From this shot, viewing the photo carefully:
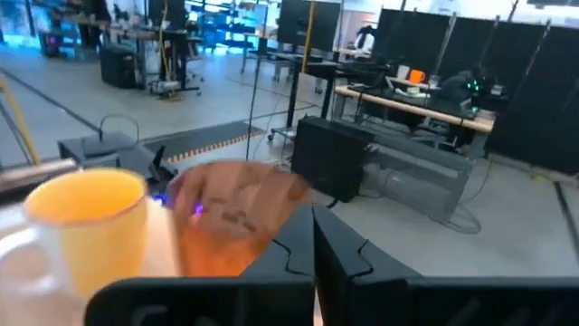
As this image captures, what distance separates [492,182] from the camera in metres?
3.133

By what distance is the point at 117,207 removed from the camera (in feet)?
0.903

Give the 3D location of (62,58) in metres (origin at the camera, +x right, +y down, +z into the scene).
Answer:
(-3.865, -1.842, 5.031)

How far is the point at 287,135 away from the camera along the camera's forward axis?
303.6 cm

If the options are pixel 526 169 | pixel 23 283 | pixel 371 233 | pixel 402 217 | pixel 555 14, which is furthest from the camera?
pixel 526 169

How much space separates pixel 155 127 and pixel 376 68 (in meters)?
2.272

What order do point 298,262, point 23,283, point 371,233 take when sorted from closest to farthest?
point 298,262
point 23,283
point 371,233

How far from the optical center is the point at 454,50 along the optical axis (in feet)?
9.684

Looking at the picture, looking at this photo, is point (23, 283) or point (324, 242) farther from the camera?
point (23, 283)

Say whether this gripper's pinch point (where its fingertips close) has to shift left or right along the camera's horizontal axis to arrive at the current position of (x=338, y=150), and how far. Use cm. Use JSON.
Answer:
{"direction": "right", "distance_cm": 37.4}

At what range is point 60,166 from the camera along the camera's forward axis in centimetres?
71.9

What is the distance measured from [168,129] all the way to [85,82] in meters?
1.992

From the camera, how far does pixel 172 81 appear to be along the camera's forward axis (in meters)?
4.162

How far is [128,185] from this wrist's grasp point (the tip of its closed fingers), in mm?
231

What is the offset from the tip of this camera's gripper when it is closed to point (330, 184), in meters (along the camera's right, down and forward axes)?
(0.330, 0.130, 2.185)

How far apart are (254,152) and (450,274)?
1870 mm

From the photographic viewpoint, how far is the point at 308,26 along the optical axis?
2327 mm

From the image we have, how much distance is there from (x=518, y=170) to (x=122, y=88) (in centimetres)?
530.2

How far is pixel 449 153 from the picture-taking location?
85.78 inches

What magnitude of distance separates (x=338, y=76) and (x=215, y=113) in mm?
1796

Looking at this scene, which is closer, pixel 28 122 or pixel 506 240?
pixel 506 240

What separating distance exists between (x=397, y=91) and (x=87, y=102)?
338.5cm

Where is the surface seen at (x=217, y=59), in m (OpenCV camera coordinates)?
(-1.291, -1.972, 5.477)

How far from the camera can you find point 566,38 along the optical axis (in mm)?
2928

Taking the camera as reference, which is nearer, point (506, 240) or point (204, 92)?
point (506, 240)

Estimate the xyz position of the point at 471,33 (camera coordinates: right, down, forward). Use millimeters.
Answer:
(1834, -1308, 2888)

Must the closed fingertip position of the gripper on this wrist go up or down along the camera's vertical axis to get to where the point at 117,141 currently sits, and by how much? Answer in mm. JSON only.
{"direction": "up", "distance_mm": 120}
